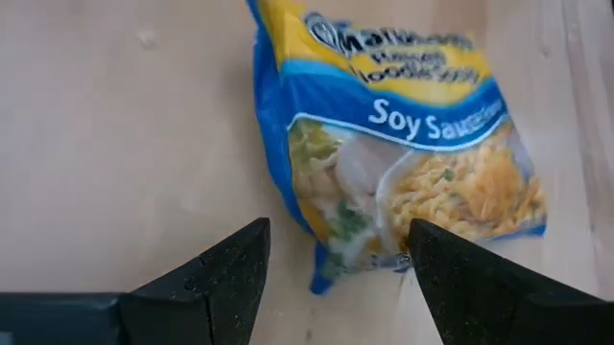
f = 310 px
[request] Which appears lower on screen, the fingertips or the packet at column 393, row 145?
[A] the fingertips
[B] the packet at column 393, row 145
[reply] [A]
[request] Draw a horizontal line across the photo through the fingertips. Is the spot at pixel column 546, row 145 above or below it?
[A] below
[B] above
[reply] [B]
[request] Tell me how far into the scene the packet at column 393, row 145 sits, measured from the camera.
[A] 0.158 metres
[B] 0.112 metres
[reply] [B]
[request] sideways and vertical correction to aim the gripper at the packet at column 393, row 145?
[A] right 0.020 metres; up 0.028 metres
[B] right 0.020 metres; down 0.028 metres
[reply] [A]
